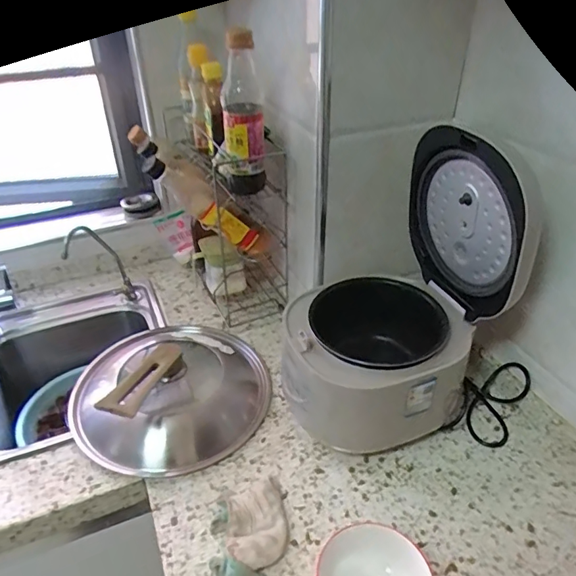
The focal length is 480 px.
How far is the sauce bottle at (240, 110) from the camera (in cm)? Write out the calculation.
Edges: (237, 27), (241, 195)
Physical size ≈ 26.5 cm
Size in the image = sqrt((241 - 237)^2 + (195 - 27)^2) = 168 px
Distance = focal length * physical size / size in the image = 480 * 26.5 / 168 = 75.7 cm
